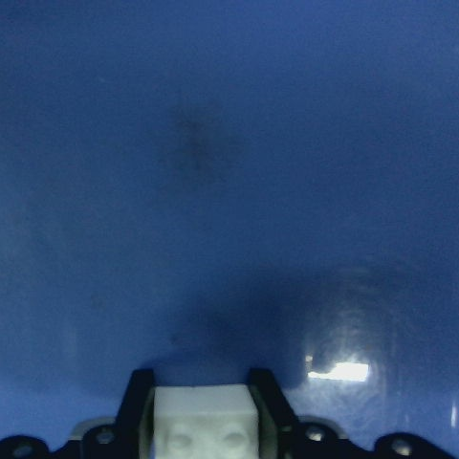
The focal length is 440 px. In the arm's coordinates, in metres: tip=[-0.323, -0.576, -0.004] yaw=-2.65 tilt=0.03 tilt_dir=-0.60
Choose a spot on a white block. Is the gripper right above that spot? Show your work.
White block: at (204, 424)
Where the gripper would land: (204, 389)
Error right in the image ≈ -0.002 m
Error up in the image ≈ -0.001 m
Image right, in the arm's axes = (cos(yaw), sin(yaw)) = (cos(-2.65), sin(-2.65)) = (-0.882, -0.472)
Image up, in the arm's axes = (-sin(yaw), cos(yaw)) = (0.472, -0.882)
Move = error right · image right + error up · image up = -0.002 · (-0.882, -0.472) + (-0.001) · (0.472, -0.882) = (0.001, 0.002) m
Target = tip + move = (-0.323, -0.576) + (0.001, 0.002) = (-0.322, -0.574) m
Length of the move = √(0.001² + 0.002²) = 0.002 m
Lined up (within 0.02 m)? 0.002 < 0.02, so yes
